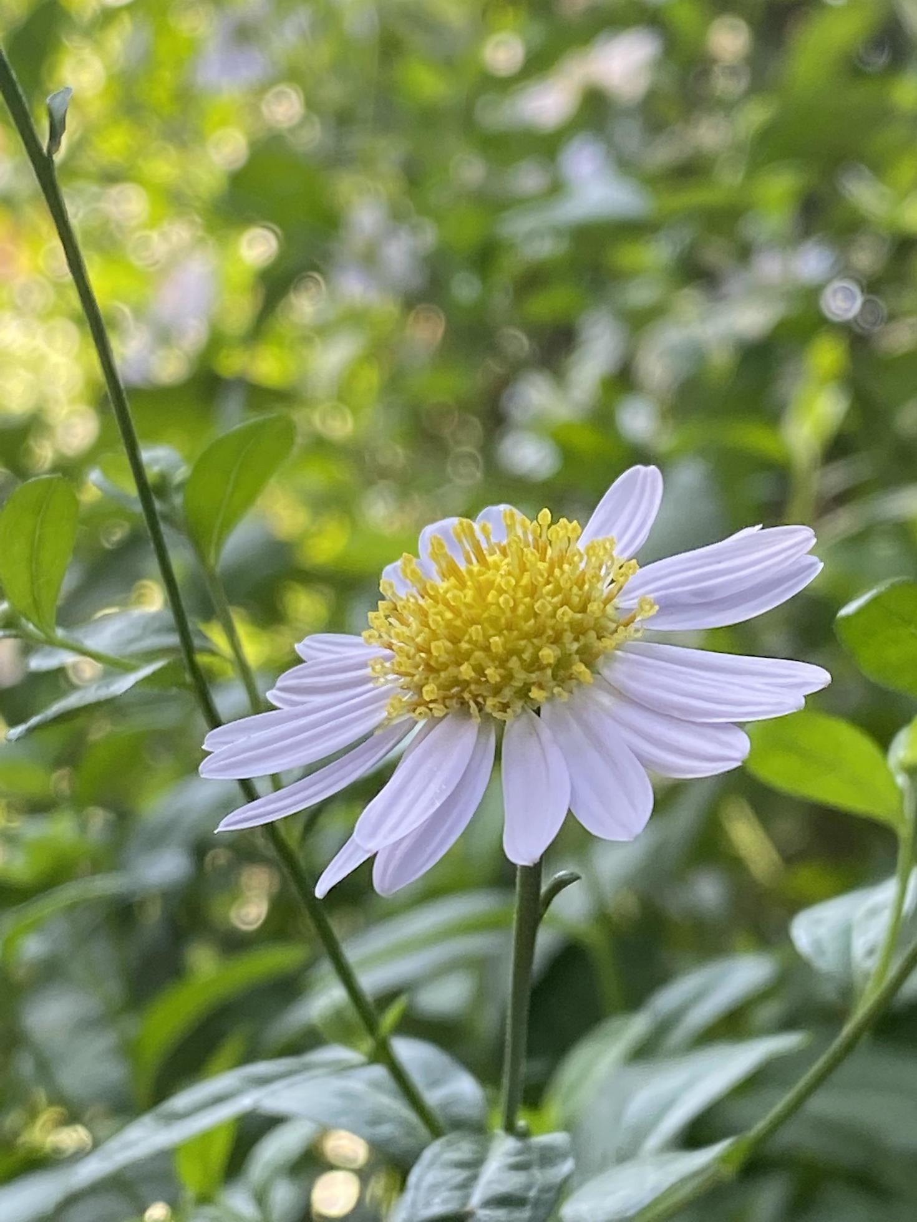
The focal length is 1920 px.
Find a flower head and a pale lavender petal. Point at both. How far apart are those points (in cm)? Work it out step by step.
Flower head: pixel (523, 682), depth ≈ 9.4 cm
Pale lavender petal: pixel (736, 668), depth ≈ 8.9 cm
Offset in the image plane ≈ 1.0 cm
Depth offset = 9.4 − 8.9 = 0.5 cm
Total distance = √(offset in the image plane² + depth offset²) = √(1.0² + 0.5²) = 1.1 cm
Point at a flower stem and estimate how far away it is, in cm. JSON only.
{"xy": [519, 990], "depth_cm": 8.8}
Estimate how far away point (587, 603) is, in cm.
9.6
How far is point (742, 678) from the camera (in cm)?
8.8
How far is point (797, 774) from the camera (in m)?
0.101
